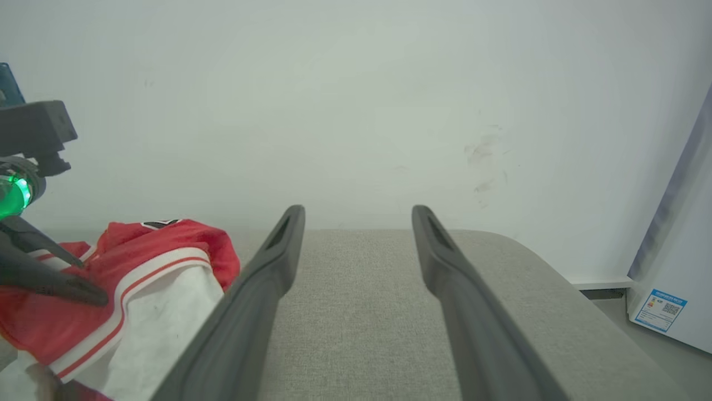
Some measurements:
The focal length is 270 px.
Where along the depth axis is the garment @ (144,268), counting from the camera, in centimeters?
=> 21.5 centimeters
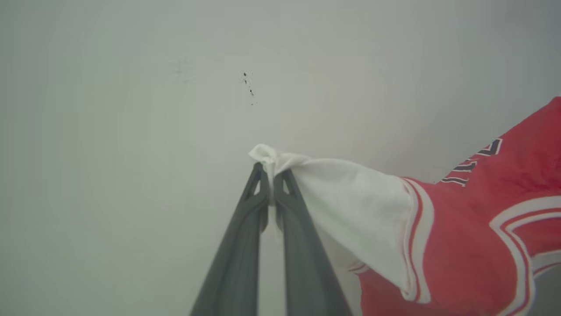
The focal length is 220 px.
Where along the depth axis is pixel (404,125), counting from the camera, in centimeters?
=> 41.2 centimeters
